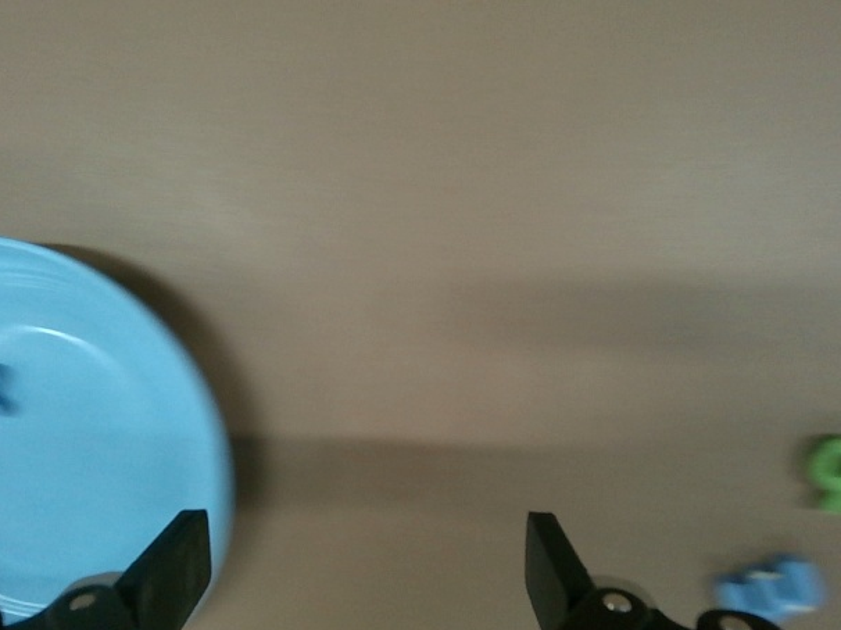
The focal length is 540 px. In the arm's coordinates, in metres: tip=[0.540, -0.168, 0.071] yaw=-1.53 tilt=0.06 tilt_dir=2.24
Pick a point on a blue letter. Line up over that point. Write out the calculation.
Blue letter: at (770, 584)
Spot straight below the gripper: (386, 457)
Gap right in the picture ≈ 0.169 m
Gap up in the picture ≈ -0.058 m
Picture right, in the arm's axes = (cos(yaw), sin(yaw)) = (cos(-1.53), sin(-1.53)) = (0.041, -0.999)
Picture up, in the arm's axes = (-sin(yaw), cos(yaw)) = (0.999, 0.041)
Move = gap right · picture right + gap up · picture up = 0.169 · (0.041, -0.999) + (-0.058) · (0.999, 0.041) = (-0.051, -0.171) m
New position = tip + move = (0.540, -0.168) + (-0.051, -0.171) = (0.489, -0.339) m
Length of the move = √((-0.051)² + (-0.171)²) = 0.178 m
Lined up to begin with (within 0.02 m)? 0.178 ≥ 0.02, so no
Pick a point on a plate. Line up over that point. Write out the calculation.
Plate: at (79, 430)
Spot straight below the gripper: (386, 457)
Gap right in the picture ≈ -0.140 m
Gap up in the picture ≈ 0.013 m
Picture right, in the arm's axes = (cos(yaw), sin(yaw)) = (cos(-1.53), sin(-1.53)) = (0.041, -0.999)
Picture up, in the arm's axes = (-sin(yaw), cos(yaw)) = (0.999, 0.041)
Move = gap right · picture right + gap up · picture up = -0.140 · (0.041, -0.999) + 0.013 · (0.999, 0.041) = (0.007, 0.140) m
New position = tip + move = (0.540, -0.168) + (0.007, 0.140) = (0.547, -0.028) m
Length of the move = √(0.007² + 0.140²) = 0.140 m
Lined up to begin with (within 0.02 m)? 0.140 ≥ 0.02, so no
